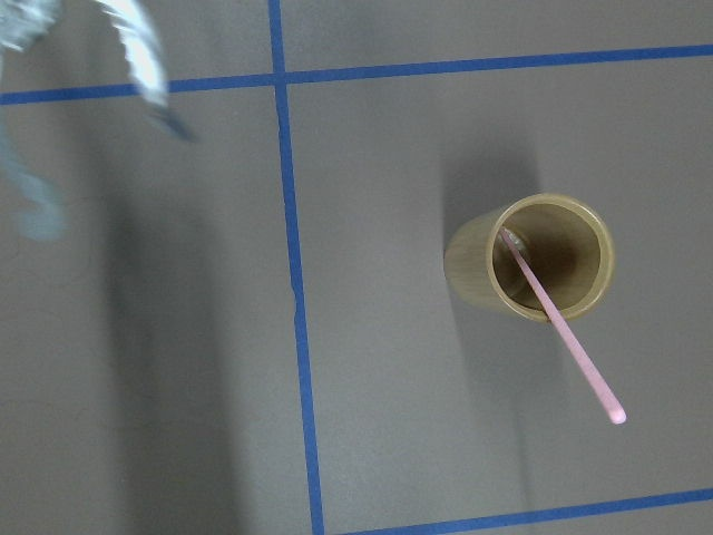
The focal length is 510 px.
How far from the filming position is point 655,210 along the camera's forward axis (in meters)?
0.454

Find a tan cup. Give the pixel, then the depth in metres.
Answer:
(533, 258), 0.431 metres

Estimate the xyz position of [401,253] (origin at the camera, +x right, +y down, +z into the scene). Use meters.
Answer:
(0.038, -0.010, 0.442)

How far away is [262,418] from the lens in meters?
0.433

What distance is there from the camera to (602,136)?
0.453 metres

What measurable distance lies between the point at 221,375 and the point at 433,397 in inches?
7.13

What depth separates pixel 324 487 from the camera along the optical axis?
0.434 meters

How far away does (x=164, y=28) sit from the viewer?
0.435 m

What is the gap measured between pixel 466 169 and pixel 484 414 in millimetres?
211

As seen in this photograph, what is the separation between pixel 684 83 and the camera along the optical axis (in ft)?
1.500

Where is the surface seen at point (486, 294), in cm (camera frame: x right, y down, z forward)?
(8.6, 2.0, 34.6)

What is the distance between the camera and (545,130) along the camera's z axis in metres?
0.451

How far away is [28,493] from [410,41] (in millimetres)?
497

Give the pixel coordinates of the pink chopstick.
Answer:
[562,334]

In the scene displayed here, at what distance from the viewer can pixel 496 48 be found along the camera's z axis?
450mm

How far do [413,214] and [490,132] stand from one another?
9.9 centimetres
